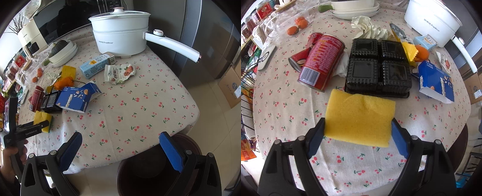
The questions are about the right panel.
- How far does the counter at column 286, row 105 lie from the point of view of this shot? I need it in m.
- Roughly 0.144 m
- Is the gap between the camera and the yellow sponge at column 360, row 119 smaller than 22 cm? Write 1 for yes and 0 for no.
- 1
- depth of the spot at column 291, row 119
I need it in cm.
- Roughly 13.7 cm
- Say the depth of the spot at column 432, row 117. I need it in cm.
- Roughly 13.5 cm
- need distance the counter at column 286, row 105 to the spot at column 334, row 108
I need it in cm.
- Roughly 12.1 cm
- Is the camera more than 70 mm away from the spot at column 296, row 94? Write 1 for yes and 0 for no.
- 1
